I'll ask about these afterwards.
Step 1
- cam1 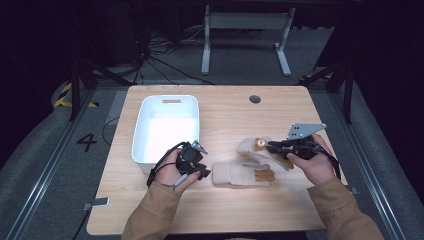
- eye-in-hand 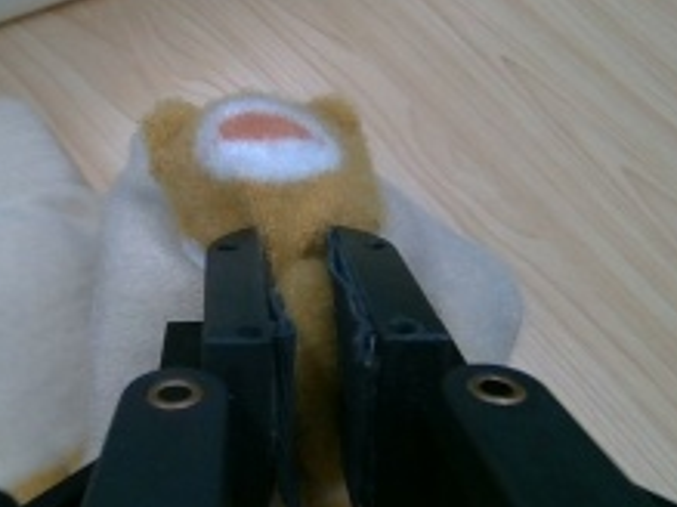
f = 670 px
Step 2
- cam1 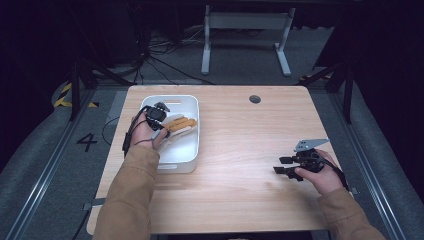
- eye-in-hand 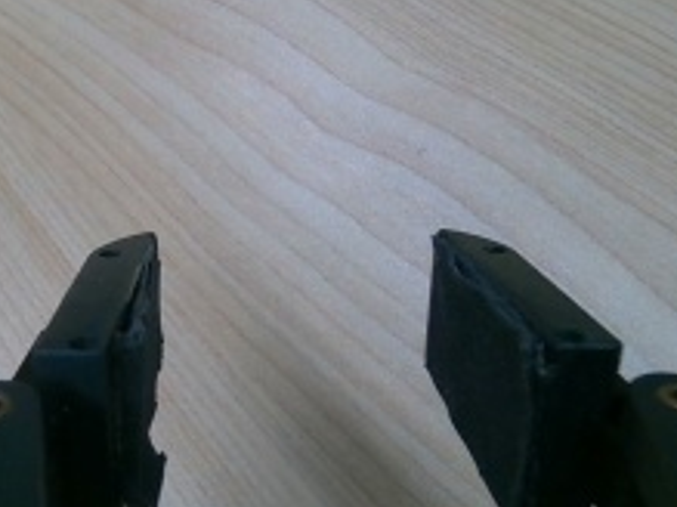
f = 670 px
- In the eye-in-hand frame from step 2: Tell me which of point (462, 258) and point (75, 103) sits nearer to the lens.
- point (462, 258)
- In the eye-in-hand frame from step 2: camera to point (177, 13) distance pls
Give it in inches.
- 7.4 inches
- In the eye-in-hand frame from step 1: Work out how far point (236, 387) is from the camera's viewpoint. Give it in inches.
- 3.0 inches
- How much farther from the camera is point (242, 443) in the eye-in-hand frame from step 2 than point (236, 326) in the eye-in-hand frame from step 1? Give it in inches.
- 2.3 inches
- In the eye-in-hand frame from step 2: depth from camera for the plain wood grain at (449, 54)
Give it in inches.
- 7.0 inches
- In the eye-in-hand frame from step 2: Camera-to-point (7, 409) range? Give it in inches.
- 2.5 inches
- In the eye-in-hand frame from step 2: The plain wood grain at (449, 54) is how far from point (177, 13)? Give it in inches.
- 3.0 inches
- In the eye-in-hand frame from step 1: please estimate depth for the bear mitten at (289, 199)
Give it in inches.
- 5.2 inches
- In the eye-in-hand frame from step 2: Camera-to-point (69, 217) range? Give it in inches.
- 6.3 inches
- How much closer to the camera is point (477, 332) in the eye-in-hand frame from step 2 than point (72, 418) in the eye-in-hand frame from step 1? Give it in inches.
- 3.9 inches
